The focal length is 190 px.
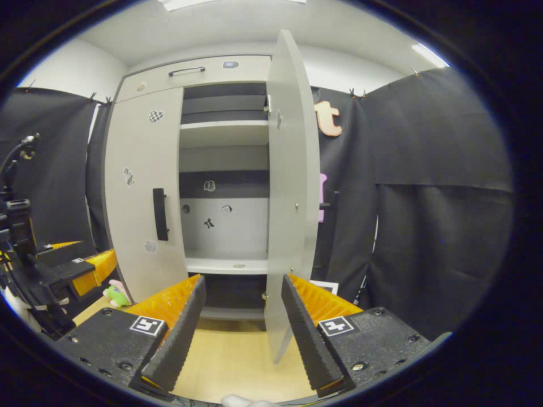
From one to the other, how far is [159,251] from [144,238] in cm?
6.2

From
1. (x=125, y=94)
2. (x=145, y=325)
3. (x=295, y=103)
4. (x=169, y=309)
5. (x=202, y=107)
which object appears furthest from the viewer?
(x=202, y=107)

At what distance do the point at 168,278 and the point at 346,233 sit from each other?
101.3 cm

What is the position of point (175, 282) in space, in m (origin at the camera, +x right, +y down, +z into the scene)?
(-0.285, 0.277, 0.451)

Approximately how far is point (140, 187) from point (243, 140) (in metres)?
0.37

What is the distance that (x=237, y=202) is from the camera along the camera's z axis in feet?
2.46

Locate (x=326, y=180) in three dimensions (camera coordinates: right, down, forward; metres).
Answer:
(0.323, -0.154, 1.027)

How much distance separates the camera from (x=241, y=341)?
0.55m

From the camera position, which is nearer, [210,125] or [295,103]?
[295,103]

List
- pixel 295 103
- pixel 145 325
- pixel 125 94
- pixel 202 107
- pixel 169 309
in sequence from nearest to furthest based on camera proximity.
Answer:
pixel 145 325, pixel 169 309, pixel 295 103, pixel 125 94, pixel 202 107

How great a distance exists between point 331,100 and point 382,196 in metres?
0.78

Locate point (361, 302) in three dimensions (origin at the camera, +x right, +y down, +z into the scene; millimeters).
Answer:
(806, 913, 1188)

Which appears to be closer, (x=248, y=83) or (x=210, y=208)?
(x=248, y=83)

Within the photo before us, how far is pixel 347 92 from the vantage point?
102.0cm

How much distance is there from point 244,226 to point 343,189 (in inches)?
26.03

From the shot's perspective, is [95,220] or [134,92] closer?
[134,92]

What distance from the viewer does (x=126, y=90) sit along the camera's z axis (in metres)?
0.34

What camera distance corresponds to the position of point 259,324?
0.68 m

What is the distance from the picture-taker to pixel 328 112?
1.00 metres

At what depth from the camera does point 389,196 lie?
0.95 m

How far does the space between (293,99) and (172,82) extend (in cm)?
43.8

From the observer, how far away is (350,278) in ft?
3.75

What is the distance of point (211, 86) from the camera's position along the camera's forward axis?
1.338 feet
